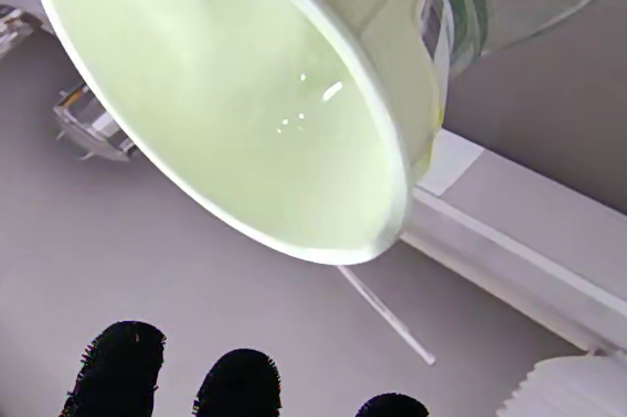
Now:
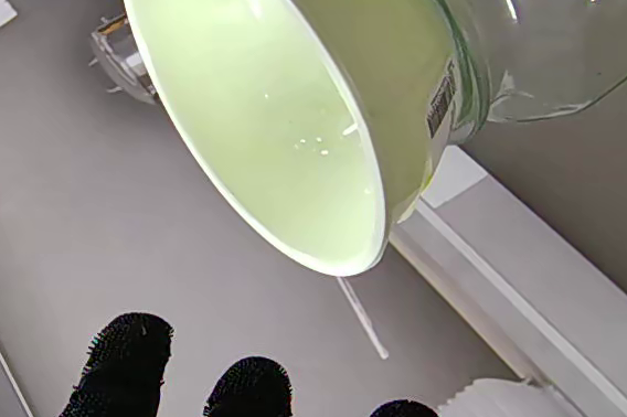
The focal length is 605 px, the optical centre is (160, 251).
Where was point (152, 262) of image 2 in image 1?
[163, 319]
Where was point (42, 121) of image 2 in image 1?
[22, 204]
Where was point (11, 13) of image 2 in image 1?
out of view
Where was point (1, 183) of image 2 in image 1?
out of view
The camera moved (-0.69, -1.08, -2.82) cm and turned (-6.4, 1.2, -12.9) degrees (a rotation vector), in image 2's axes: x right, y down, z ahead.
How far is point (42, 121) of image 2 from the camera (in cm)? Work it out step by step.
Match in image 1: (22, 204)
Lens distortion: small
Corrected for the turn = (22, 204) rotated by (6.4, -1.2, 12.9) degrees = (28, 103)
Parallax in y = 103 - 121 = -18 px
Pixels from centre = 103 - 251 = -148 px
Depth = (focal length * move down - pixels from centre * move ahead) / parallax = (605 * (-1.08) - (-148) * (-2.82)) / (-18) = (-653.4 - 417.36) / (-18) = -1070.76 / (-18) = 59.5 cm
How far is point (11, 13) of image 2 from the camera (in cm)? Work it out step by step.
Match in image 1: out of view, so can't triangulate
Depth ≈ 66.8 cm
